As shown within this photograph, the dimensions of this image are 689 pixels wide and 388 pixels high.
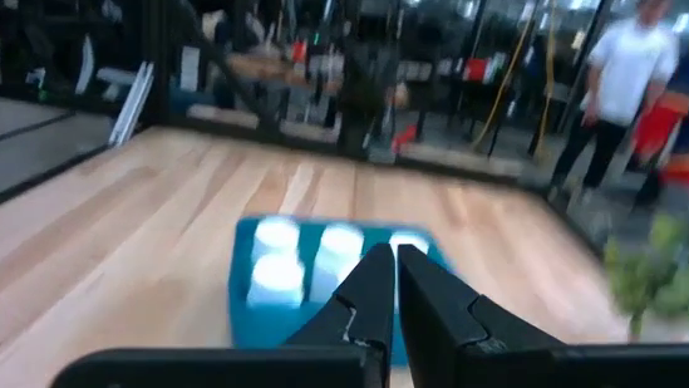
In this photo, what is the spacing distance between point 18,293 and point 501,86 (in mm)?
3894

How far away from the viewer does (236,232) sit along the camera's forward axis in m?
0.345

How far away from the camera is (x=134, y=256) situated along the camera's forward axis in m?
0.402

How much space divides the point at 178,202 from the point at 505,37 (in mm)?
3703

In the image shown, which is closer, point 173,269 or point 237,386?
point 237,386

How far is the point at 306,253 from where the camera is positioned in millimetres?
397

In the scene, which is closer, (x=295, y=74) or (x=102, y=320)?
(x=102, y=320)

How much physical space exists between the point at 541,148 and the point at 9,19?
12.684 ft

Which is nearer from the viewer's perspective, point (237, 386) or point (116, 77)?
point (237, 386)

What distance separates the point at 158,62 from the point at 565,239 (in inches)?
28.79

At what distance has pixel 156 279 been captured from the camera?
37.6cm

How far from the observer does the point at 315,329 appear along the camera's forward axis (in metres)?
0.063

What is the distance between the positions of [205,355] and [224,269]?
391 millimetres

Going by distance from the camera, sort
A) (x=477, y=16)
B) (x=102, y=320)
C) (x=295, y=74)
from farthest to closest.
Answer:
1. (x=477, y=16)
2. (x=295, y=74)
3. (x=102, y=320)

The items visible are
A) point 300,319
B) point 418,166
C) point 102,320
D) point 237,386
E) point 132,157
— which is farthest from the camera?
point 418,166

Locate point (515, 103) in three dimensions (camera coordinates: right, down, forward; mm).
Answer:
(1579, -834, 3691)

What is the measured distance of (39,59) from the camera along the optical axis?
74.7cm

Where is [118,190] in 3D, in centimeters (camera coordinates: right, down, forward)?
(-28.0, -0.5, 51.8)

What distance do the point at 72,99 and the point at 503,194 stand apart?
821mm

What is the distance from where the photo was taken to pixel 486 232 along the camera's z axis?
58.9cm

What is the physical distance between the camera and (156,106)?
0.743 m

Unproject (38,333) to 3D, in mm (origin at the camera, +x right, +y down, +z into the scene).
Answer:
(-220, 100, 301)

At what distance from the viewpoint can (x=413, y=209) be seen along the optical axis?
0.627m
